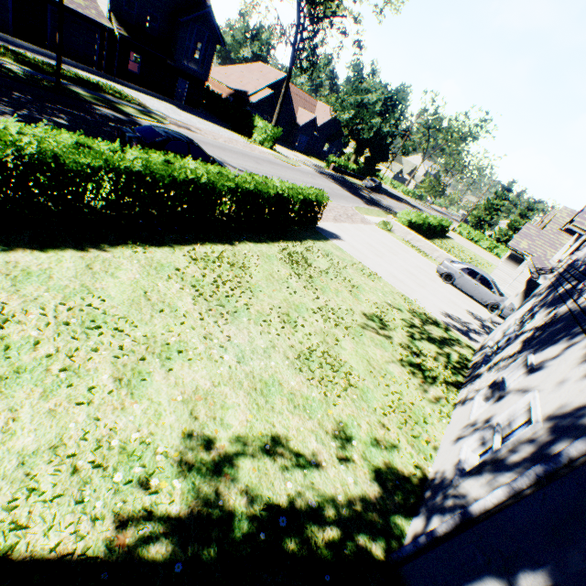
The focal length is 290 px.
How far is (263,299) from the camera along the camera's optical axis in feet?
26.2

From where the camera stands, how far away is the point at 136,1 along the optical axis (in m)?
24.9

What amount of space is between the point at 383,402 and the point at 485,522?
3561 millimetres

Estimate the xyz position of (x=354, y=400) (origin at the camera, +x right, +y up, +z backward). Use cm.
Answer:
(135, -234, -638)

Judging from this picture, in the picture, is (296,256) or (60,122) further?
(60,122)

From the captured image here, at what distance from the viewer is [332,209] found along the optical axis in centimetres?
2130

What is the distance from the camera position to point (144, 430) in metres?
4.08

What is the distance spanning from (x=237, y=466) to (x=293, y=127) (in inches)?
1976

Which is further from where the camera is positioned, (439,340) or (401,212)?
(401,212)

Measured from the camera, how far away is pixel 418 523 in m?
4.44

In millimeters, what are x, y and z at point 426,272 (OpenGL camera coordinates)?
(8376, 1295, -18422)

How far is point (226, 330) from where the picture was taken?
640 centimetres

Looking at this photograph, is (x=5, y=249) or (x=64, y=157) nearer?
(x=5, y=249)

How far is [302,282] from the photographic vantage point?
9883mm

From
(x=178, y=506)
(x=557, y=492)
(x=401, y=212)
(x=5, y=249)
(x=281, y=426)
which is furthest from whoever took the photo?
(x=401, y=212)

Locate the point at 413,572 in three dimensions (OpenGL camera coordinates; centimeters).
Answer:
(156, -363, -380)

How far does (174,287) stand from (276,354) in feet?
9.26

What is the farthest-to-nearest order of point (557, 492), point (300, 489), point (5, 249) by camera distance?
1. point (5, 249)
2. point (300, 489)
3. point (557, 492)

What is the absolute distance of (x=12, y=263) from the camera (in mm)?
5391

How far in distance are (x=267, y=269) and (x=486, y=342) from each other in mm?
8451

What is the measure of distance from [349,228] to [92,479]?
58.6ft

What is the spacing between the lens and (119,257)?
6820mm

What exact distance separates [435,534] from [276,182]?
36.9ft
